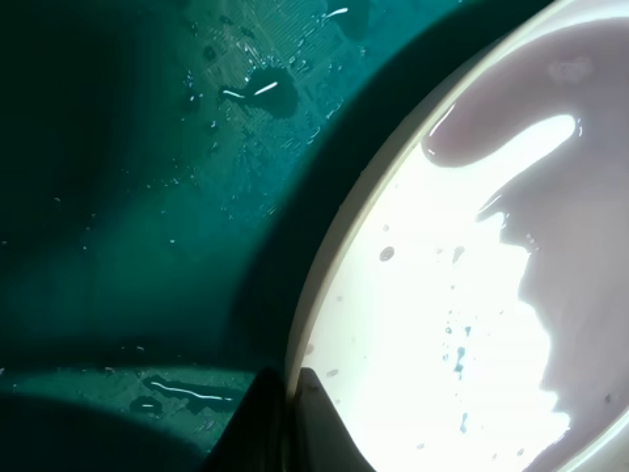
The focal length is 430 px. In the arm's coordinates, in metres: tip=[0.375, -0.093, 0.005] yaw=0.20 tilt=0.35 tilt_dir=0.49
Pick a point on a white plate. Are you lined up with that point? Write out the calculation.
White plate: pixel (495, 334)
Going straight down, the gripper lands at: (272, 367)
Gap right in the image ≈ 0.067 m
Gap up in the image ≈ -0.003 m
Image right, in the arm's axes = (cos(yaw), sin(yaw)) = (cos(0.20), sin(0.20)) = (0.980, 0.199)
Image up, in the arm's axes = (-sin(yaw), cos(yaw)) = (-0.199, 0.980)
Move = gap right × image right + gap up × image up = 0.067 × (0.980, 0.199) + (-0.003) × (-0.199, 0.980) = (0.066, 0.010) m
Goal = tip + move = (0.375, -0.093) + (0.066, 0.010) = (0.441, -0.083) m
Length of the move = √(0.066² + 0.010²) = 0.067 m
Lined up (within 0.02 m)? 0.067 ≥ 0.02, so no
